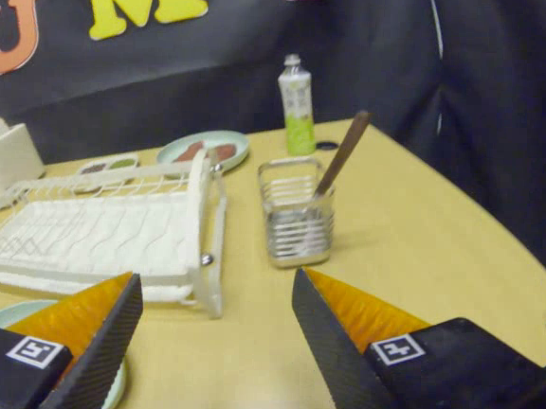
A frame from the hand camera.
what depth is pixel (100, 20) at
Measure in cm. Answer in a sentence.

The estimated depth of pixel (100, 20) from the camera is 58.5cm.

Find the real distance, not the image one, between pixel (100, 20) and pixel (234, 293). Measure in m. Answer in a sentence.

The actual distance between pixel (100, 20) and pixel (234, 293) is close to 0.843m.

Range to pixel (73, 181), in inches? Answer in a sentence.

From where the picture was taken, pixel (73, 181) is about 17.9in away.

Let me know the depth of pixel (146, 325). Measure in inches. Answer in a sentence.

From the viewpoint of this photo, pixel (146, 325) is 10.5in away.

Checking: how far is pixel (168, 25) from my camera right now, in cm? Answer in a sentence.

From where the picture was taken, pixel (168, 25) is about 64.2cm away.

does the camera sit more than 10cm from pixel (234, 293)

yes

